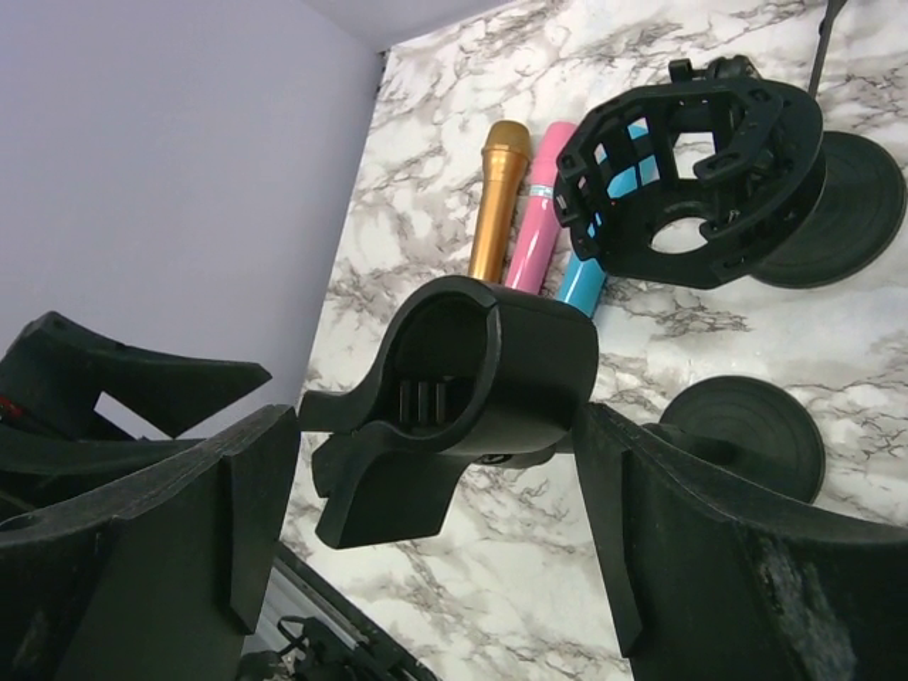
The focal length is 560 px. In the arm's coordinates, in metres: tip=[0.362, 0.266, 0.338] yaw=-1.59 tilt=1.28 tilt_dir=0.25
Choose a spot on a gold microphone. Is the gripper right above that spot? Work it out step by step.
Gold microphone: pixel (505, 152)
Spot straight below the gripper: (435, 417)
Offset right in the picture ≈ -0.167 m (measured in the arm's xy plane; from this camera angle, the point appears right of the landing spot)
Offset up in the picture ≈ 0.314 m
Picture right, in the arm's axes = (cos(yaw), sin(yaw)) = (cos(-1.59), sin(-1.59)) = (-0.019, -1.000)
Picture up, in the arm's axes = (-sin(yaw), cos(yaw)) = (1.000, -0.019)
Move = offset right × picture right + offset up × picture up = -0.167 × (-0.019, -1.000) + 0.314 × (1.000, -0.019) = (0.317, 0.161) m
Goal = tip + move = (0.362, 0.266) + (0.317, 0.161) = (0.679, 0.427) m
Distance to move = √(0.317² + 0.161²) = 0.356 m
Lined up (within 0.02 m)? 0.356 ≥ 0.02, so no
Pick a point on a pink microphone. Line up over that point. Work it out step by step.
Pink microphone: pixel (541, 227)
Spot straight below the gripper: (435, 417)
Offset right in the picture ≈ -0.139 m (measured in the arm's xy plane; from this camera angle, the point appears right of the landing spot)
Offset up in the picture ≈ 0.225 m
Picture right, in the arm's axes = (cos(yaw), sin(yaw)) = (cos(-1.59), sin(-1.59)) = (-0.019, -1.000)
Picture up, in the arm's axes = (-sin(yaw), cos(yaw)) = (1.000, -0.019)
Move = offset right × picture right + offset up × picture up = -0.139 × (-0.019, -1.000) + 0.225 × (1.000, -0.019) = (0.228, 0.135) m
Goal = tip + move = (0.362, 0.266) + (0.228, 0.135) = (0.590, 0.401) m
Distance to move = √(0.228² + 0.135²) = 0.265 m
Already lined up (within 0.02 m)? 0.265 ≥ 0.02, so no
